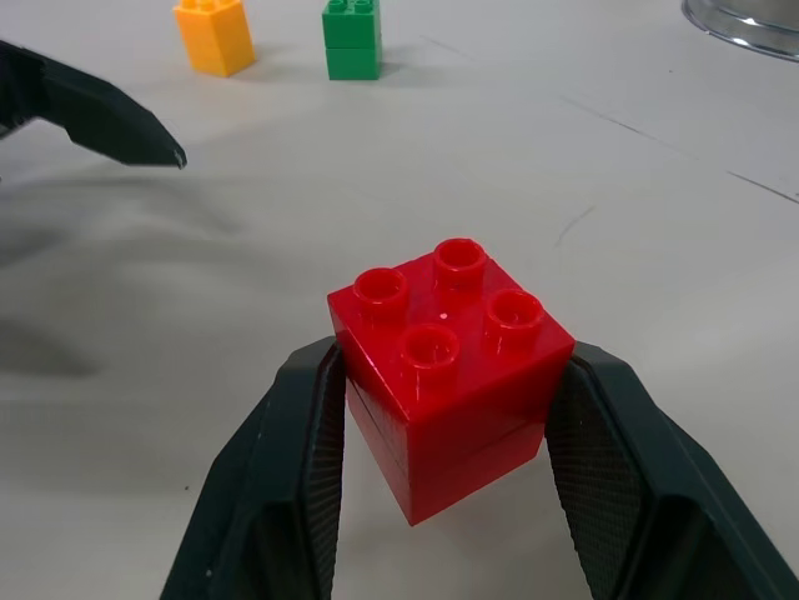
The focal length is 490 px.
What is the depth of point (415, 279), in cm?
9.2
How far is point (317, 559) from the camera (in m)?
0.066
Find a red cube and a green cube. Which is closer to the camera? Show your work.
Red cube: at (456, 356), depth ≈ 7.3 cm
Green cube: at (351, 21), depth ≈ 26.2 cm
Depths: 7.3 < 26.2
Closer to the camera: red cube
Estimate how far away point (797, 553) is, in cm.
9.8
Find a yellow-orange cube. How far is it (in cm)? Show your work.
Pixel: (215, 30)
Edges: (185, 44), (247, 26)
Size in pixels = √((247 - 185)² + (44 - 26)²) = 65 px
True size ≈ 3.8 cm
Distance from the camera = focal length × true size / size in pixels = 490 × 3.8 / 65 = 28.6 cm
